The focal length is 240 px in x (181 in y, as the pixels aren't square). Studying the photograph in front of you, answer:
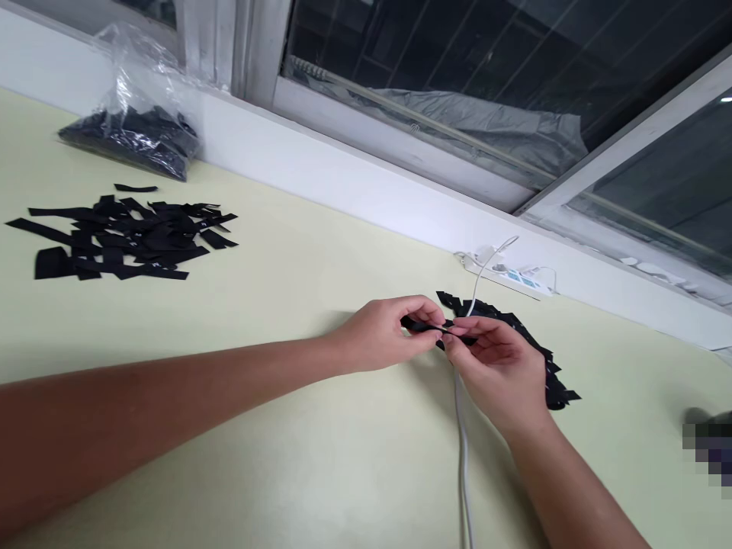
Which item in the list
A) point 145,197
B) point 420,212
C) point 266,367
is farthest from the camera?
point 420,212

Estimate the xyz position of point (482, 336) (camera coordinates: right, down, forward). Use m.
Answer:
(0.128, 0.091, 0.273)

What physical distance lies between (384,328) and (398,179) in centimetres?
41.9

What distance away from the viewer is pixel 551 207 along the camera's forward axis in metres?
0.56

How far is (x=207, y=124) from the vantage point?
17.23 inches

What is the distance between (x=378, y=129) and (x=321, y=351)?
22.59 inches

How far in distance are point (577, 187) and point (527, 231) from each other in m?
0.14

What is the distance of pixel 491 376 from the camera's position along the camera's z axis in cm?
21.8

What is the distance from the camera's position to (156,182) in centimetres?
37.0

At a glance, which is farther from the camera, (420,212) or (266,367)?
(420,212)

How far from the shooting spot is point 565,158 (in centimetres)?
64.2

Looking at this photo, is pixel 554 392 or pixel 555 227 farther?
pixel 555 227

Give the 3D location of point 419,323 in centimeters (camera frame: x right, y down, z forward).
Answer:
(5.8, 7.2, 27.1)

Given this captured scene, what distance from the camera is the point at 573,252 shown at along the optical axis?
1.917 feet

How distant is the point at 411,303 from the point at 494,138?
732 mm

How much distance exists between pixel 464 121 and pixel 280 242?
0.65m

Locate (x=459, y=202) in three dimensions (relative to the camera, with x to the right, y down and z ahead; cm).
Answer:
(19.8, -20.3, 51.7)

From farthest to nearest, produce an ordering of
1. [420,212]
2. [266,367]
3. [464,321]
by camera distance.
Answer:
[420,212], [464,321], [266,367]

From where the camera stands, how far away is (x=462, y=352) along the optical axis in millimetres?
239

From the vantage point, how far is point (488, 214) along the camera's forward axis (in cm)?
53.0

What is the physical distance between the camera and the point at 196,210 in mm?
352

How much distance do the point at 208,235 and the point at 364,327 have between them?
269 mm
